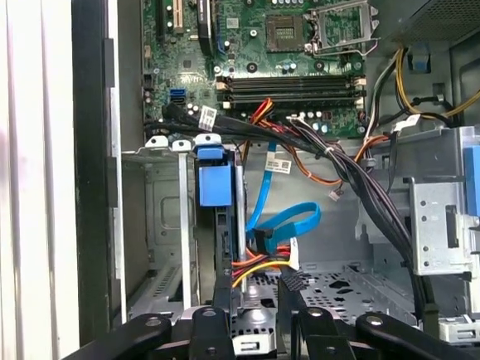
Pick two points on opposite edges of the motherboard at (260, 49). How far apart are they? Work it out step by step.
True span ≈ 24.3 cm
Edges: (143, 49), (366, 49)
Span in the image = 366 - 143 = 223 px
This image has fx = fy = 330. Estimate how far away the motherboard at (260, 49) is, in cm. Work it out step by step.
Distance = focal length × true span / span in the image = 330 × 24.3 / 223 = 36.0 cm
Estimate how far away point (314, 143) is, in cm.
30.3
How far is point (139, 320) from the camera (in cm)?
10.7
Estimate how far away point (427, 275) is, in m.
0.23
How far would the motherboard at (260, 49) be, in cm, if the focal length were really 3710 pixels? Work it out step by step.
Distance = focal length × true span / span in the image = 3710 × 24.3 / 223 = 404.3 cm
